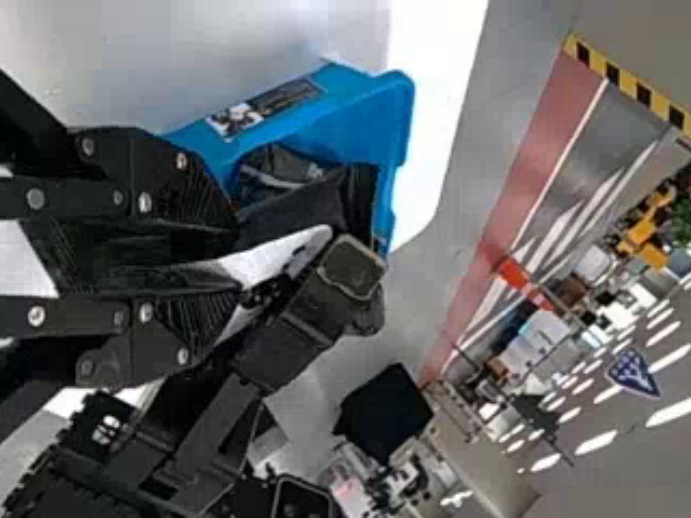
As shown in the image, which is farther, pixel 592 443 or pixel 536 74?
pixel 592 443

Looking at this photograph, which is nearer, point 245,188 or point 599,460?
point 245,188

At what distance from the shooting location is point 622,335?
8.423m

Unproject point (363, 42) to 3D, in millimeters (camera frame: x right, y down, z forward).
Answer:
(18, -198, 424)

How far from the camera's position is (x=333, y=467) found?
600.3 centimetres

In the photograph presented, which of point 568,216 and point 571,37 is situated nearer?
point 571,37

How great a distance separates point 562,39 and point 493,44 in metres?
0.629

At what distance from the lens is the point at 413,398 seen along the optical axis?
15.461ft

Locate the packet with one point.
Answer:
(296, 216)

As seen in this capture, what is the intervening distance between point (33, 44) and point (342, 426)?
16.605ft

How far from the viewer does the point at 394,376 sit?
4815 mm

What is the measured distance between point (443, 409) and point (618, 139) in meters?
4.758

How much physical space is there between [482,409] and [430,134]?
8218 mm

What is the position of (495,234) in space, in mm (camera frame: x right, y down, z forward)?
(1337, -222, 4049)

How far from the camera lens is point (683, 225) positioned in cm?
869.1

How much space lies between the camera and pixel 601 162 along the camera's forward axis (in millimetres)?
4518

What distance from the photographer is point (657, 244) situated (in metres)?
8.738

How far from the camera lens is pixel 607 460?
17.266ft
